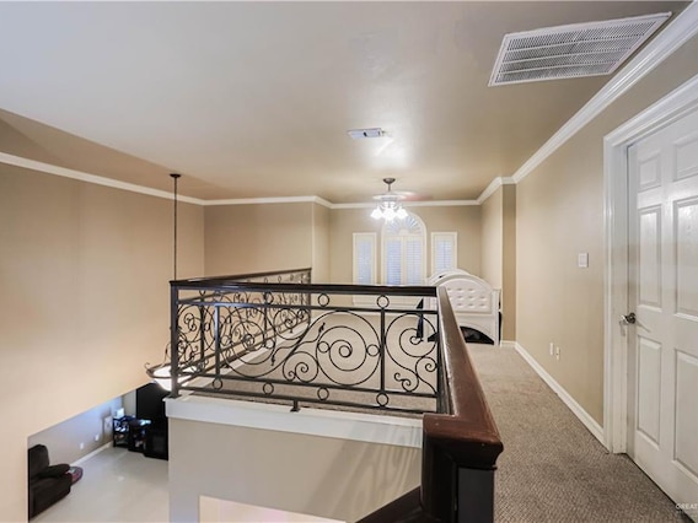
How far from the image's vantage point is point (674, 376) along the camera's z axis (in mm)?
1870

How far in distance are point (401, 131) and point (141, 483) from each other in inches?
302

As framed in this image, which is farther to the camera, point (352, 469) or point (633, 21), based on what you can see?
point (352, 469)

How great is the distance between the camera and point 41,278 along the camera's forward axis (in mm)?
4334

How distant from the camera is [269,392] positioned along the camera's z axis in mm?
3108

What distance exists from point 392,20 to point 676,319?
2202 mm

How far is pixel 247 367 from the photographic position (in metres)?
3.87

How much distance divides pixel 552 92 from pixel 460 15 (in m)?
1.22

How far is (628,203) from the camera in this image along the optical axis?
2.27m

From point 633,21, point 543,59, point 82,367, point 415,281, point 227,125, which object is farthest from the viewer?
point 415,281

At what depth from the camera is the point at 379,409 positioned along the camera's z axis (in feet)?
8.73

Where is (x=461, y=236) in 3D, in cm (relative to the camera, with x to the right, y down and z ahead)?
(244, -55, 732)

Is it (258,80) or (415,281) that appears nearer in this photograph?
(258,80)

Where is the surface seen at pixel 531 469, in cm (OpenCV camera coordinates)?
(117, 133, 215)

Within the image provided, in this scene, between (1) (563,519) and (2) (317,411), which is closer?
(1) (563,519)

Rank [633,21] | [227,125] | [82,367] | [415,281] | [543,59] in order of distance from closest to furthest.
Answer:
[633,21] < [543,59] < [227,125] < [82,367] < [415,281]

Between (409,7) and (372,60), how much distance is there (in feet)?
1.52

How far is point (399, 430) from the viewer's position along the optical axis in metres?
2.42

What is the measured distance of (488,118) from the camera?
2.88 m

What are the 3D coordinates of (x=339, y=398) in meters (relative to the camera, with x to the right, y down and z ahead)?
(-0.08, 1.24, 3.06)

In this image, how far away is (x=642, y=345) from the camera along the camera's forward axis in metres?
2.18

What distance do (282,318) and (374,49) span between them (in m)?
4.78

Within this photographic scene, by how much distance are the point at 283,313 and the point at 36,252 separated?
3.36 meters
